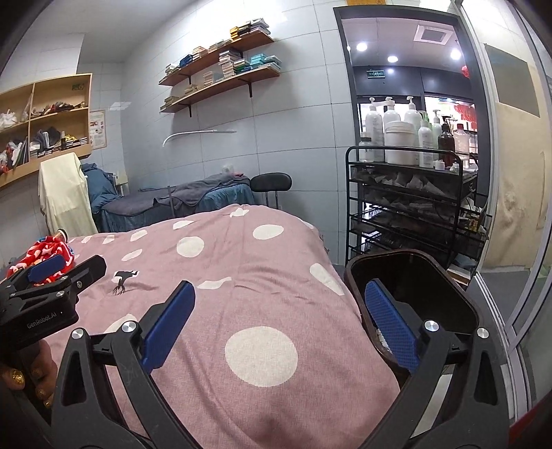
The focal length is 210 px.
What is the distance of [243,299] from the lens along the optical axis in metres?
0.247

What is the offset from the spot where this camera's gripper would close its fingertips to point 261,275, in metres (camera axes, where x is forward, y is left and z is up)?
(0.178, 0.029, -0.040)

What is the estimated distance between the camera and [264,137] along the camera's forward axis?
1490mm

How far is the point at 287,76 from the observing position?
1.244 meters

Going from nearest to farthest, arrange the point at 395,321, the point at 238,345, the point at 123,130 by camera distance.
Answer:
1. the point at 395,321
2. the point at 238,345
3. the point at 123,130

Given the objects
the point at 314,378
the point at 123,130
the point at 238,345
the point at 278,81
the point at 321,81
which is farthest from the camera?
the point at 123,130

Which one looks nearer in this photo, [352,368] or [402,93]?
[352,368]

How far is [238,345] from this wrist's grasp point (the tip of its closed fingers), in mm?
105

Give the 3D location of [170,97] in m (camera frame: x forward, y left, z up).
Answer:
(1.503, 1.000, 1.145)

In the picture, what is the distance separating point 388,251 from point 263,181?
1.159 meters

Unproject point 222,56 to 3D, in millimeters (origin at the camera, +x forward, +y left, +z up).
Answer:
(1191, 438, 1262)

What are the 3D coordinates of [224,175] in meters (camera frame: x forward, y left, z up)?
(1.430, 0.393, 0.332)

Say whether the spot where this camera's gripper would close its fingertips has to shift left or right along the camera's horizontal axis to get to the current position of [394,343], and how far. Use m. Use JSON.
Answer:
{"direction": "right", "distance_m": 0.050}

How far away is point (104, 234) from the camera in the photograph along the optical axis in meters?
0.709

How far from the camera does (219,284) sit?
1.063 feet

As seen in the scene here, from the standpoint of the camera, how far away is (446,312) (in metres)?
0.292

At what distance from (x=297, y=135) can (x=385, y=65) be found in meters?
3.637

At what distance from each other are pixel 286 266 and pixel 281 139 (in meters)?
1.308

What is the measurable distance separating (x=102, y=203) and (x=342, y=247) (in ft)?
7.994

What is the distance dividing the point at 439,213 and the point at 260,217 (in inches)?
21.35

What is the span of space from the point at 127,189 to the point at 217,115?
6.715 ft

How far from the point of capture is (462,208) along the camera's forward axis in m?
0.429

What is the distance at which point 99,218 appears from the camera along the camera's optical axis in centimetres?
166.2

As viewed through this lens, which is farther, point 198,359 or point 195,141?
point 195,141

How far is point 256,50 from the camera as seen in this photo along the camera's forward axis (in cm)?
124.0

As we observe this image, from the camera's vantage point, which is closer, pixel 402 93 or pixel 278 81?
pixel 278 81

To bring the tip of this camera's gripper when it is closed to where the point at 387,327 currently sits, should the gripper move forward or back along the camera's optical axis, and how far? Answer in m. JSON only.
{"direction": "back", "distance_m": 0.048}
